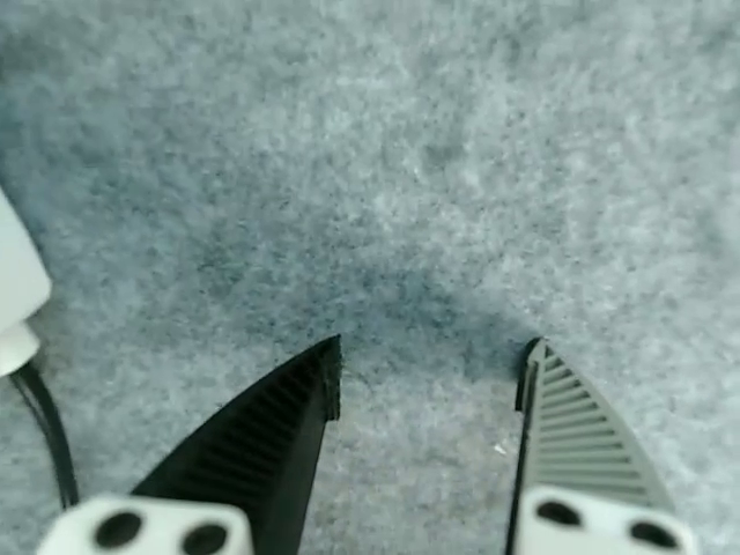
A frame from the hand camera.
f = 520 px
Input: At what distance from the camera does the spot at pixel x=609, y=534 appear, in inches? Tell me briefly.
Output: The spot at pixel x=609, y=534 sits 2.8 inches from the camera.
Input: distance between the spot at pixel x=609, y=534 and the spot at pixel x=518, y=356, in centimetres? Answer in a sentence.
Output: The real-world distance between the spot at pixel x=609, y=534 and the spot at pixel x=518, y=356 is approximately 7.7 centimetres.
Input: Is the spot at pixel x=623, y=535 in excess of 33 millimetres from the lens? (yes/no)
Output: Yes
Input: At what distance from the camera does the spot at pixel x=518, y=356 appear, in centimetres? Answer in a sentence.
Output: The camera sees the spot at pixel x=518, y=356 at a depth of 14.7 centimetres.
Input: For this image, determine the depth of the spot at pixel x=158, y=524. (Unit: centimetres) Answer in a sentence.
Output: From where the picture was taken, the spot at pixel x=158, y=524 is about 7.2 centimetres away.
